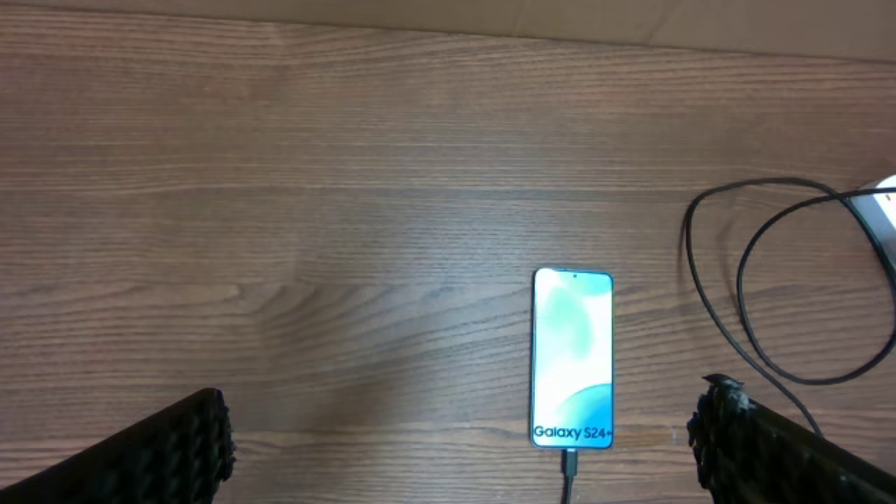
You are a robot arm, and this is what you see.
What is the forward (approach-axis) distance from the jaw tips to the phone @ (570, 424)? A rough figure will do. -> The phone: 9 inches.
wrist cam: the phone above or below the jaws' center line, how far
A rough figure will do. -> About 9 inches down.
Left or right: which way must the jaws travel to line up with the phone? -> Easy: right.
